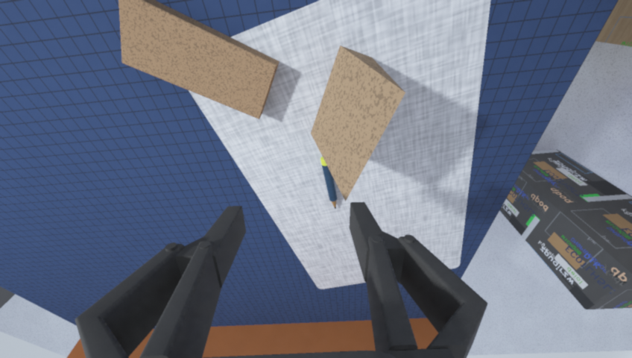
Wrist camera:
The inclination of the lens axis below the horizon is 52°.
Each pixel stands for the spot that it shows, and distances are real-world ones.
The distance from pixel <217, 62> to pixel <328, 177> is 7.2 inches.
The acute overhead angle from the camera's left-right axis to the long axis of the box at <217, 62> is 25°.
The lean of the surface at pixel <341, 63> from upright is 18°.
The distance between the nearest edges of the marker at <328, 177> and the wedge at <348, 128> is 0.9 inches.
